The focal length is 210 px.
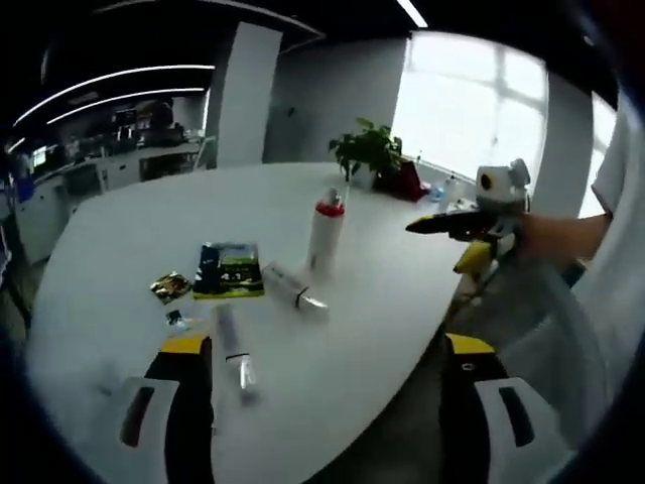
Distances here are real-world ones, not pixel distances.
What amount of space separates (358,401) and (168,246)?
1.490 feet

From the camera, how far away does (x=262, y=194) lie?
2.414 feet

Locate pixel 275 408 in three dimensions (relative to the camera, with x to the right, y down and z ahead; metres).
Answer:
(-0.054, 0.175, 0.170)

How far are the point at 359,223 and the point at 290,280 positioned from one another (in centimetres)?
36.4

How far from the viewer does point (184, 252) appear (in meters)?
0.368

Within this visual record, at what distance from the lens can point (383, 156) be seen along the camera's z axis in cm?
90.5

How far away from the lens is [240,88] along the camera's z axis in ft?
6.840

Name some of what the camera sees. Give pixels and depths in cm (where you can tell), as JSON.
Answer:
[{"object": "green sachet", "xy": [229, 269], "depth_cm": 34.9}, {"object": "round white table", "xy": [121, 232]}, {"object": "potted plant", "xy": [369, 151], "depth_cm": 91.4}, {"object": "red collar", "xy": [329, 209], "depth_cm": 31.9}]

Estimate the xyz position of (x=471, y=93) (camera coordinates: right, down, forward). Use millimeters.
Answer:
(1564, -1618, 1491)

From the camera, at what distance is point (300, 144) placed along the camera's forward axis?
3106 mm

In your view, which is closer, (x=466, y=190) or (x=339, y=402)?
(x=339, y=402)

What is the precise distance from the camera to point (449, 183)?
1296mm

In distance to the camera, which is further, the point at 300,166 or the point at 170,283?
the point at 300,166

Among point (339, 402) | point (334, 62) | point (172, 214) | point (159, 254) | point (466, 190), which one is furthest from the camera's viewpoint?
point (334, 62)

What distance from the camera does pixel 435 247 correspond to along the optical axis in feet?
1.884

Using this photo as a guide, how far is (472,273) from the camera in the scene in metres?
0.200

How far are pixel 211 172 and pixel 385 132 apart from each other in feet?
3.104

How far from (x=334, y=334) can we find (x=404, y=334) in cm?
10.9
